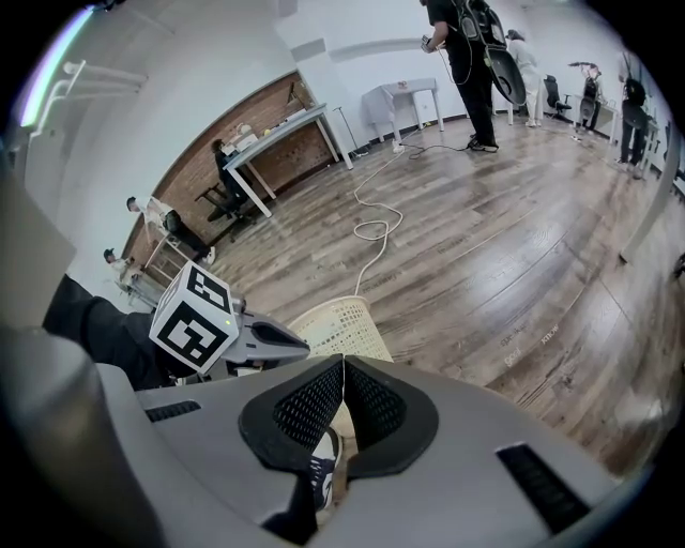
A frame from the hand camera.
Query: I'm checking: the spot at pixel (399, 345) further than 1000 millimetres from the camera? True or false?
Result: false
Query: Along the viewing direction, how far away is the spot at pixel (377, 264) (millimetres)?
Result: around 693 millimetres
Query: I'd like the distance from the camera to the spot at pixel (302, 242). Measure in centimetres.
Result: around 107.4 centimetres
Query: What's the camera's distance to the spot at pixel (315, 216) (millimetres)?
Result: around 1252 millimetres
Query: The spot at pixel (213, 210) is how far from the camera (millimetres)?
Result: around 2048 millimetres
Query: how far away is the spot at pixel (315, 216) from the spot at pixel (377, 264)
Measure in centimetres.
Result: around 79.5 centimetres
